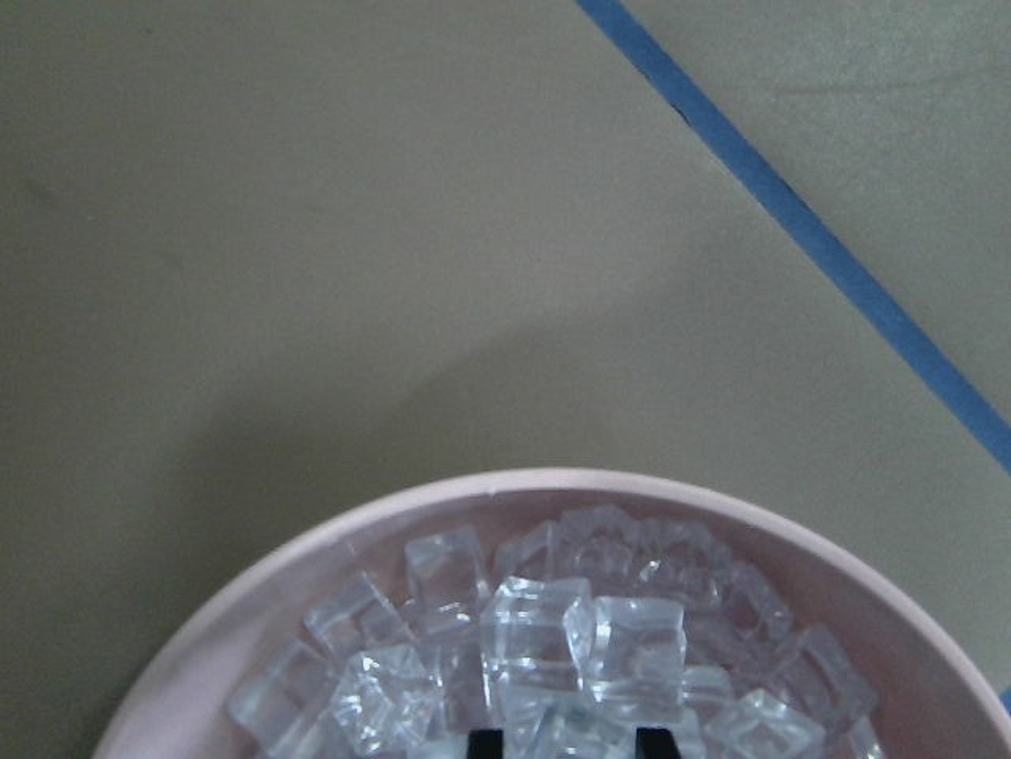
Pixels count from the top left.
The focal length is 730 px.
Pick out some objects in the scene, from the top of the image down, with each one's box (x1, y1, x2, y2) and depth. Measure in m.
- blue tape strip: [577, 0, 1011, 473], 0.230 m
- pink bowl: [95, 470, 1011, 759], 0.154 m
- clear plastic cube: [558, 504, 641, 595], 0.191 m
- clear plastic cube: [637, 519, 731, 609], 0.186 m
- clear plastic cube: [494, 520, 558, 582], 0.196 m
- clear plastic cube: [404, 525, 490, 634], 0.197 m
- clear plastic cube: [722, 561, 793, 642], 0.186 m
- clear plastic cube: [303, 572, 415, 667], 0.194 m
- clear plastic cube: [480, 577, 594, 691], 0.179 m
- clear plastic cube: [581, 596, 686, 721], 0.179 m
- clear plastic cube: [766, 625, 878, 738], 0.184 m
- clear plastic cube: [419, 628, 491, 735], 0.183 m
- clear plastic cube: [227, 637, 333, 753], 0.187 m
- clear plastic cube: [332, 645, 442, 757], 0.179 m
- clear plastic cube: [681, 666, 736, 723], 0.182 m

